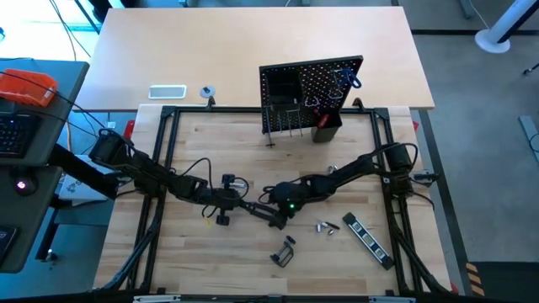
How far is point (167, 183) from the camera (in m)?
0.77
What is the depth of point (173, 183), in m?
0.79
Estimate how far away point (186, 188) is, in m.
0.83
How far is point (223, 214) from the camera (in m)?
0.96
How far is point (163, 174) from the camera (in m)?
0.76
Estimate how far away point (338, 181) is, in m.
0.79
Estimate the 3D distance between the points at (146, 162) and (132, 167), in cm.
3.4
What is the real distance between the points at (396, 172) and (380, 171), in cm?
3.8
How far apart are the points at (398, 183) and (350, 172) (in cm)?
23.9
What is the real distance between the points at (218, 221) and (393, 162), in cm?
60.1
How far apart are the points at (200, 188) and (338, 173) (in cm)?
42.8
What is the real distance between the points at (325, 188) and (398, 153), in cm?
23.0
